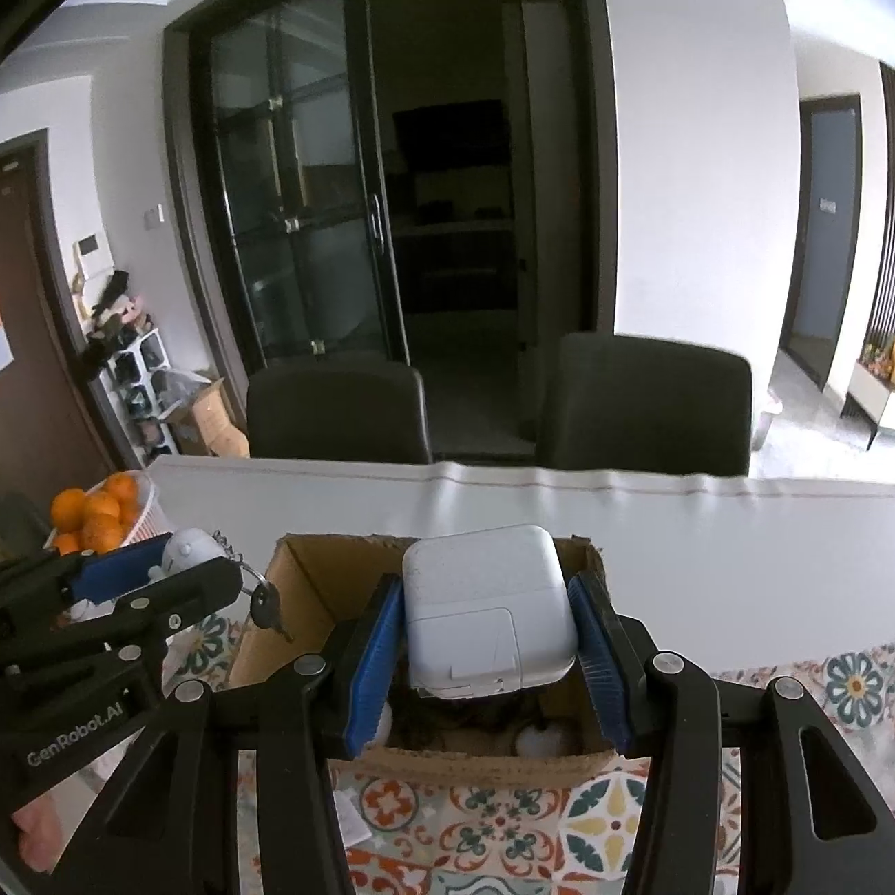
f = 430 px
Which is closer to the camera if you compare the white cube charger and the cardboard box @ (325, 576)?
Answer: white cube charger
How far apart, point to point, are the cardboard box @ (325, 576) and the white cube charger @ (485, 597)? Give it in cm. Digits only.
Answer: 25.6
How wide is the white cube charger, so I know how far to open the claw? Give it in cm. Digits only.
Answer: 4.2
